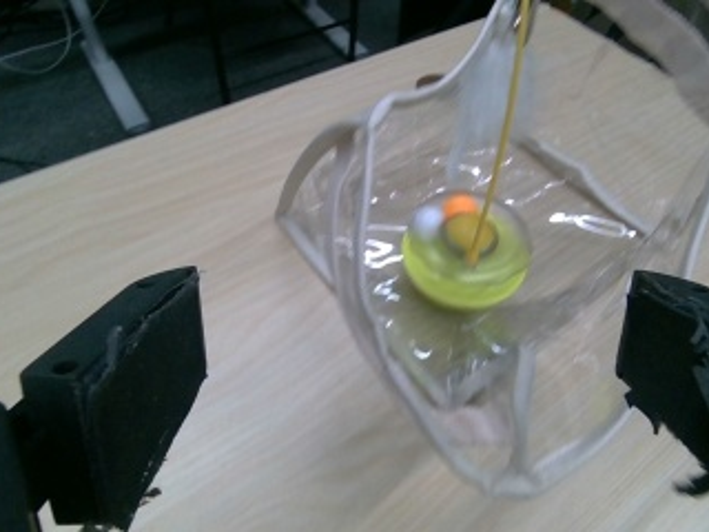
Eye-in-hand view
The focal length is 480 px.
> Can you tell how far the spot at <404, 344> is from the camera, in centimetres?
33.1
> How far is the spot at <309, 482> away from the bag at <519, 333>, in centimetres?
16.8
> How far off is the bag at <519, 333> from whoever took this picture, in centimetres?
32.9
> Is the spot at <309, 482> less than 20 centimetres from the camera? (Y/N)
N
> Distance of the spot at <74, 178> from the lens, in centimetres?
41.5
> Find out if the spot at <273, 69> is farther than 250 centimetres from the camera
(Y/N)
N
